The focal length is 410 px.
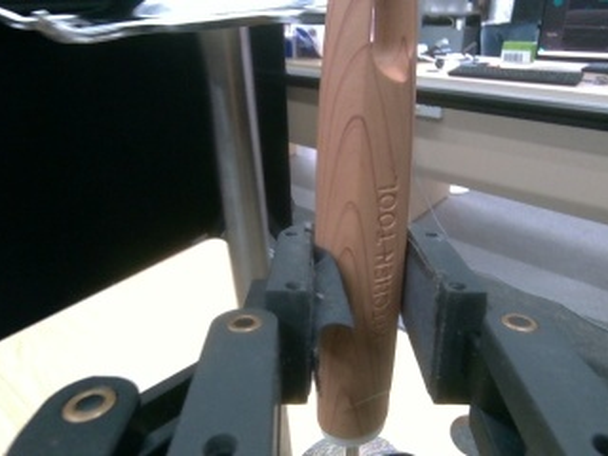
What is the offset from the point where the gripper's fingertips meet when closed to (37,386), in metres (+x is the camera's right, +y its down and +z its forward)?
(-0.324, 0.179, 0.378)

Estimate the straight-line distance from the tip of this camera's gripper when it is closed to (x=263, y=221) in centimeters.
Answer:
6.8

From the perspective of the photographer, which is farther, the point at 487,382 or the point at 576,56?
the point at 576,56

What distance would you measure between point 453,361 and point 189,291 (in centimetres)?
59.0

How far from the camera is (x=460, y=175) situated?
152.7cm

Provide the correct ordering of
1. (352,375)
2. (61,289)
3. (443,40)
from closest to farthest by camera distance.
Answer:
1. (352,375)
2. (61,289)
3. (443,40)

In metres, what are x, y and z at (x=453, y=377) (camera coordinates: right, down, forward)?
(0.028, 0.028, 0.075)

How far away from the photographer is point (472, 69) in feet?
4.641

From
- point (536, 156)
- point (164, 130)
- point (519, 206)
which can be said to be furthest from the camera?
point (519, 206)

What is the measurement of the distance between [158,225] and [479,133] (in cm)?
110.7

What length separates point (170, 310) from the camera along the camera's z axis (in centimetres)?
59.2

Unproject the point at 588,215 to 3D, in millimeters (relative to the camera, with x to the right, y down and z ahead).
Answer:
(919, -40, 1296)

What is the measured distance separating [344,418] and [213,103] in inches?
4.51

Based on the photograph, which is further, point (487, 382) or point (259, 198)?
point (259, 198)

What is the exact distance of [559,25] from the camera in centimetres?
146.2

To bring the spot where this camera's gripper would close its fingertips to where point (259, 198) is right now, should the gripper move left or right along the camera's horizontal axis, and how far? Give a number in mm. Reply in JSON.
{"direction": "left", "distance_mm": 31}

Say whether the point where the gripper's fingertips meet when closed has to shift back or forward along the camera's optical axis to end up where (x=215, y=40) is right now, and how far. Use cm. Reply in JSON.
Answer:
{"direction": "forward", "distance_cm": 3.0}

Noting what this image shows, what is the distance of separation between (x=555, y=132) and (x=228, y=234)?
138.2 centimetres

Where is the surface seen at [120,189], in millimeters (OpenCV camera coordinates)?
(-347, -74, 793)

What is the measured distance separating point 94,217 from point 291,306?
2.590 feet

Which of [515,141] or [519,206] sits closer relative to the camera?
[515,141]

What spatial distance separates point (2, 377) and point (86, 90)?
0.457 m

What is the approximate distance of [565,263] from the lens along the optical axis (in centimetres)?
161.5

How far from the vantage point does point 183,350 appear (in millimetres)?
524

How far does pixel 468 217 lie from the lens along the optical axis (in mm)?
1942

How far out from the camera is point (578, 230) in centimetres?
179.6

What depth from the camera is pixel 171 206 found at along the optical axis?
2.931 feet
